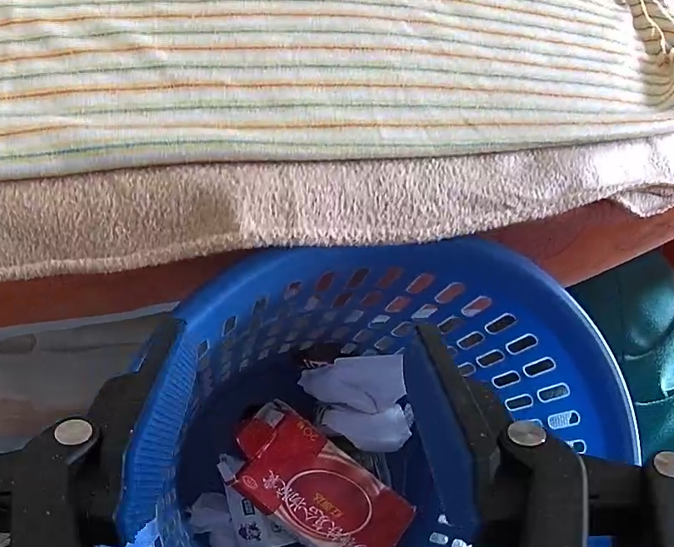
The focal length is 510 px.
the point at x=335, y=161 range from camera - 16.8 cm
distance camera to the point at x=243, y=0 - 17.8 cm
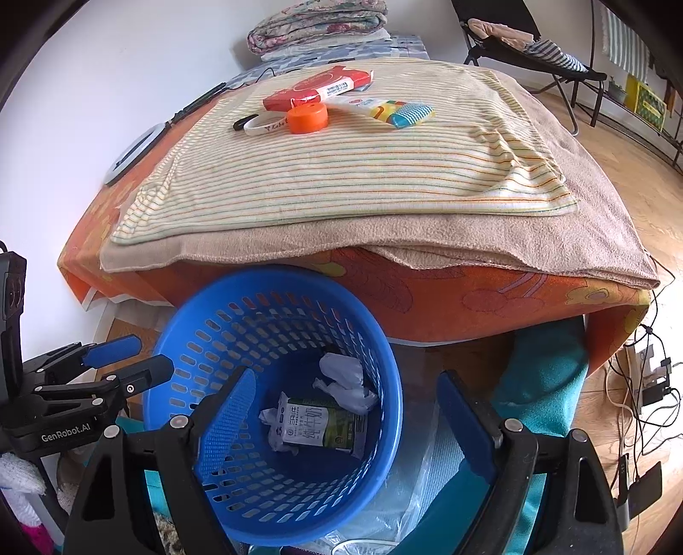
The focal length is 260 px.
the point at x=490, y=284 range from camera - 16.3 cm
distance camera to the point at x=207, y=351 - 28.2 cm
